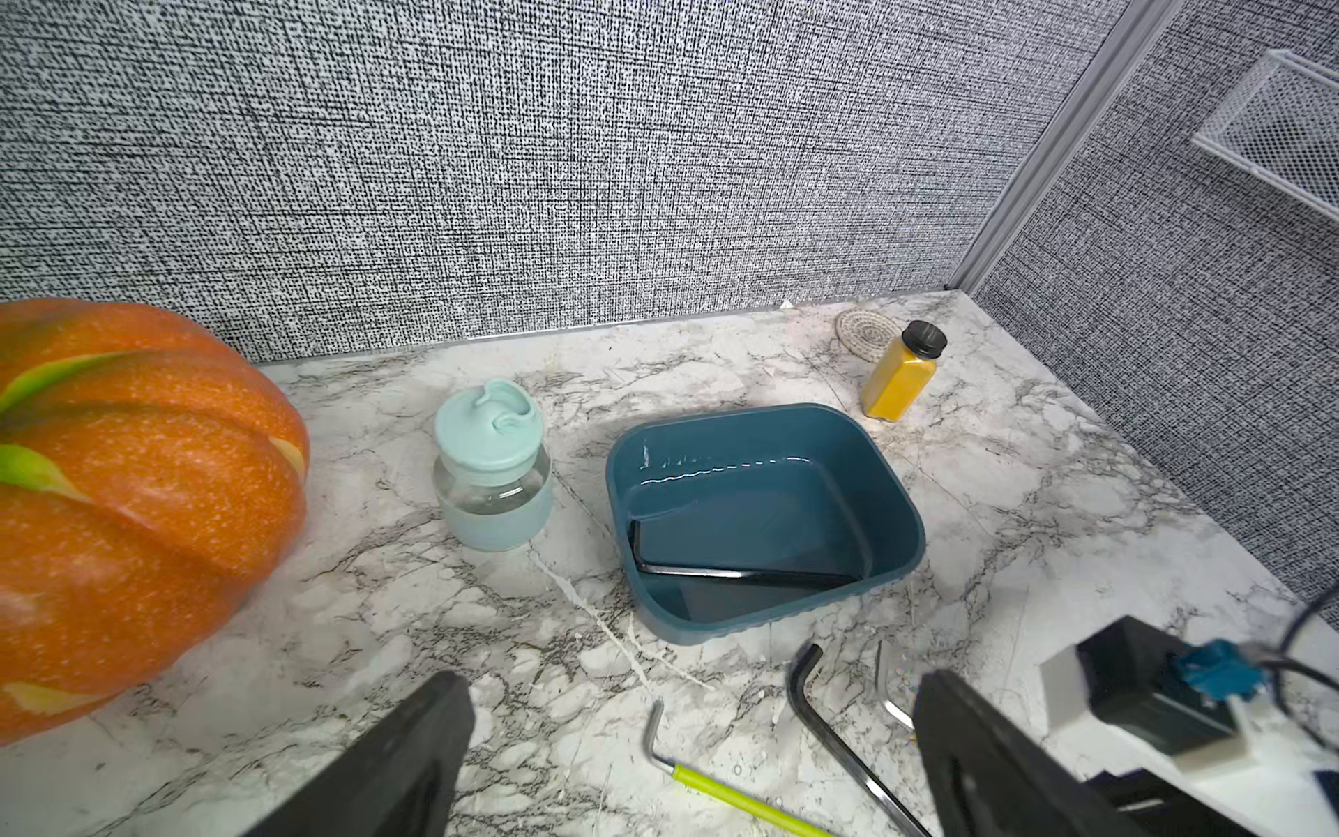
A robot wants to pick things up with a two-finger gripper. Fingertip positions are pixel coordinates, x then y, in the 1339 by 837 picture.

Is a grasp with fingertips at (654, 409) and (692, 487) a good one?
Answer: No

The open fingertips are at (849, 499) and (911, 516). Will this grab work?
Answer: Yes

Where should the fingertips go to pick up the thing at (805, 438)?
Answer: [[601, 557], [688, 533]]

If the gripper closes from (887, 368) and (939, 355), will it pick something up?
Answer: Yes

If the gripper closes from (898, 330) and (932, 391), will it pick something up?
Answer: Yes

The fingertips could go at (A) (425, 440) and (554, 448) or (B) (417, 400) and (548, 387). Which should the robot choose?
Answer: A

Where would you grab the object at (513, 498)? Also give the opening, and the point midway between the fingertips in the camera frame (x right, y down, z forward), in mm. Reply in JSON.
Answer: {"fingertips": [[419, 458], [559, 436]], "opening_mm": 86, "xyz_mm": [-124, 13, 307]}

